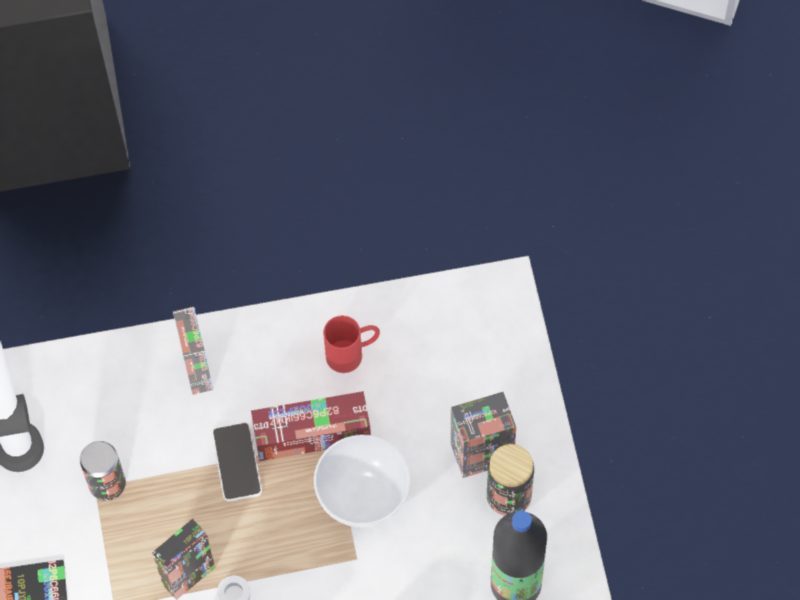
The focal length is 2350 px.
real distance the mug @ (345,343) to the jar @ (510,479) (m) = 0.5
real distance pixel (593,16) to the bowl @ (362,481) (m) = 1.8
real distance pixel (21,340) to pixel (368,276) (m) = 0.8
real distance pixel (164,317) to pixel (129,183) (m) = 0.4
